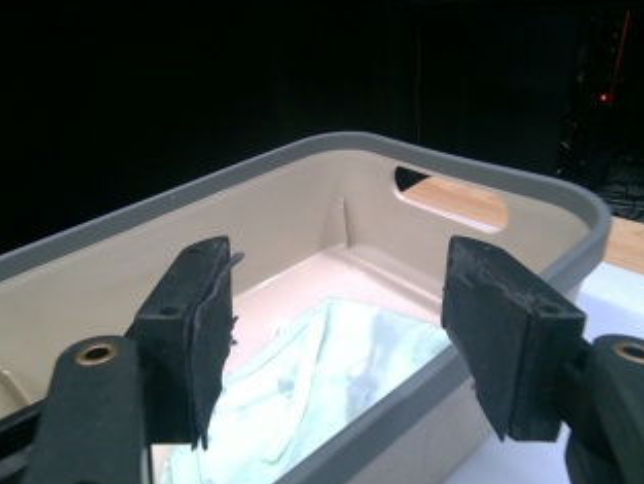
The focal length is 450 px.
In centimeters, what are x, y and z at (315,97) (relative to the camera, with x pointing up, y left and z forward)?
(37.3, 1.7, 115.6)

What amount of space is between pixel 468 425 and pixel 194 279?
139 mm

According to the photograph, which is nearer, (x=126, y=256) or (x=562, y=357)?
(x=562, y=357)

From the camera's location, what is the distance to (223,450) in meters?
0.185

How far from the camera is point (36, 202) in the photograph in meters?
0.742

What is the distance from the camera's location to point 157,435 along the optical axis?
0.075 metres

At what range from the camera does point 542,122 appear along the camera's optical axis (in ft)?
4.318

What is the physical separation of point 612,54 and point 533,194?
1.732m

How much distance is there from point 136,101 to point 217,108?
0.606 feet

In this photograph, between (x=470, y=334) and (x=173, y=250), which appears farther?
(x=173, y=250)

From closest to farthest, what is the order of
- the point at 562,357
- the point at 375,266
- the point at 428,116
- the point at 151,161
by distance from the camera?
1. the point at 562,357
2. the point at 375,266
3. the point at 151,161
4. the point at 428,116

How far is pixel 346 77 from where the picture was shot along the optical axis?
1.208 meters

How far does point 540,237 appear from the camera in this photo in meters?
0.226

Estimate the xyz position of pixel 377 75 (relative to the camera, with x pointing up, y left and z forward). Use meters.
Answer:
(0.467, -0.154, 1.258)

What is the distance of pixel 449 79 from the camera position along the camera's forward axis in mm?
1235

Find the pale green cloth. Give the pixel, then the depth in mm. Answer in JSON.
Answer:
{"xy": [319, 396], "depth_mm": 189}

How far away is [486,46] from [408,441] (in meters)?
1.271

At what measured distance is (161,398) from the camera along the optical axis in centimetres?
7.3
